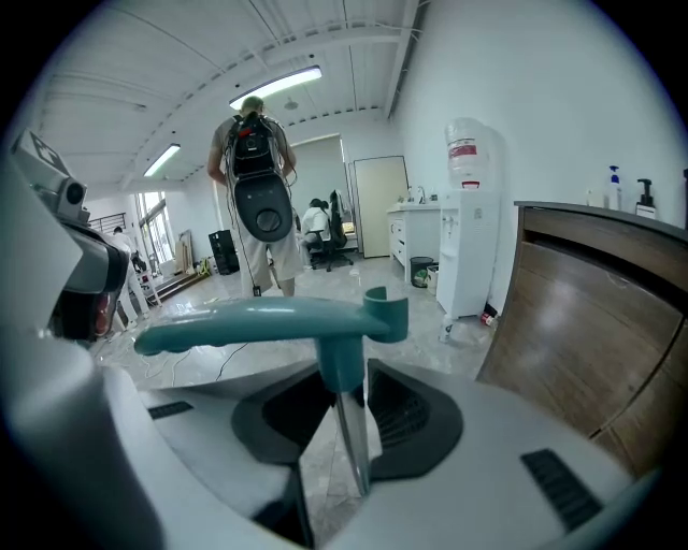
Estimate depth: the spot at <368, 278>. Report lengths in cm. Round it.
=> 205 centimetres
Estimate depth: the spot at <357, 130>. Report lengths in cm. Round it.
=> 258 centimetres
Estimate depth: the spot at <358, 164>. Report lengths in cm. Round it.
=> 260 centimetres
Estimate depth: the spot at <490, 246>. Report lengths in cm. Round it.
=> 81 centimetres
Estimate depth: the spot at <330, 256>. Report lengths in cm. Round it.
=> 286 centimetres
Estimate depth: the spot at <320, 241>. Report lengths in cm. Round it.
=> 249 centimetres
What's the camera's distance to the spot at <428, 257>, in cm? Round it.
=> 164 centimetres
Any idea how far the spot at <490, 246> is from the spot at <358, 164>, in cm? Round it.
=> 268 centimetres
